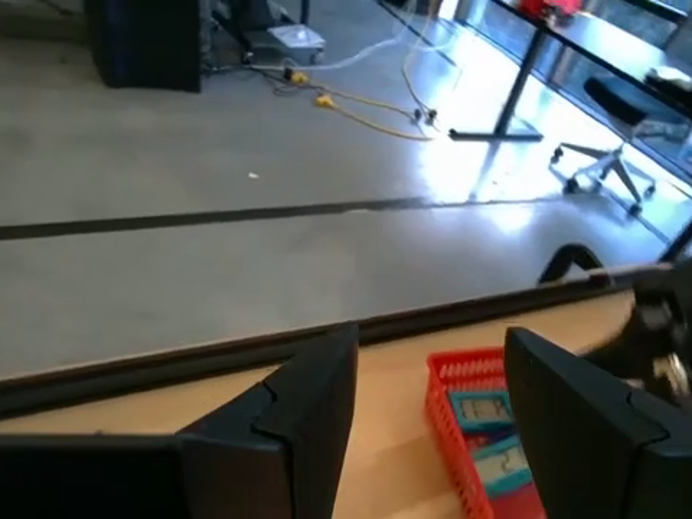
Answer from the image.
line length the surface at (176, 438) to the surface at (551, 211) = 264 cm.
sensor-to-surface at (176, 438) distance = 4 cm.
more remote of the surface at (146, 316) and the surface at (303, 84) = The surface at (303, 84).
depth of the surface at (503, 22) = 414 cm.
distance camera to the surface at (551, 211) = 242 cm.
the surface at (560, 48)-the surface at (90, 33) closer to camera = The surface at (90, 33).
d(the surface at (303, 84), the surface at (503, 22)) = 233 cm.
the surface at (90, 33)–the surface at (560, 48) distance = 334 cm.
